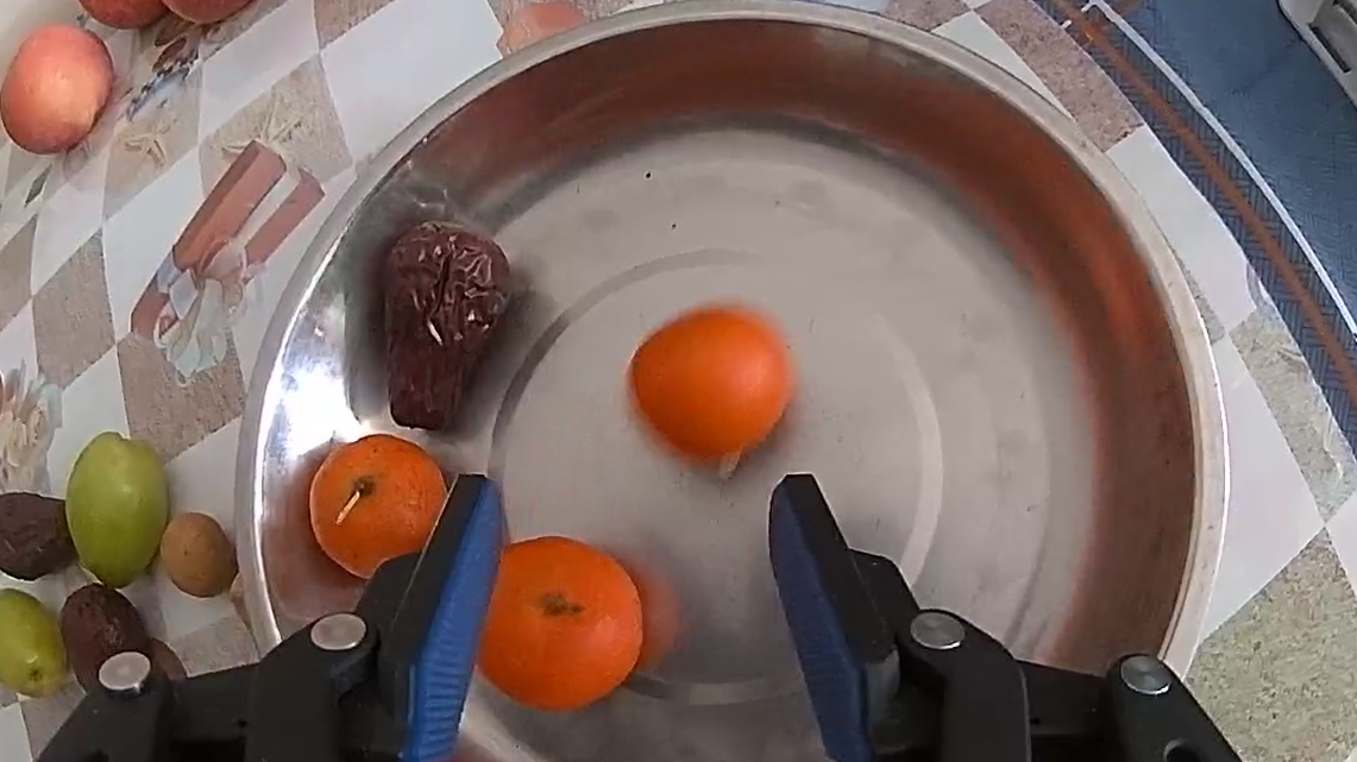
[request] If a pointer landed on the dark wrinkled date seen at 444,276 when it was meant for the big green fruit seen at 113,496, which direction would correct it, left or right?
[A] left [B] right
[reply] A
[request] Which side edge of the frame is the dark wrinkled date farthest from: left or right?
[A] right [B] left
[reply] A
[request] If I pad the canvas so the steel bowl seen at 1005,410 ends up centred, which side needs the extra padding, left or right?
[A] left [B] right
[reply] B
[request] Cropping slivers off the image's lower edge, which object is lost sooner, the dark wrinkled date or the big green fruit seen at 113,496?
[A] the dark wrinkled date [B] the big green fruit
[reply] B
[request] Turn the image a quarter turn anticlockwise: which of the dark wrinkled date or the big green fruit seen at 113,496 is then nearer the right-hand edge?
[A] the dark wrinkled date [B] the big green fruit
[reply] B
[request] If someone looks at a mirrored copy of this photo, which side, right or left, should they search for the big green fruit seen at 113,496?
[A] right [B] left
[reply] A
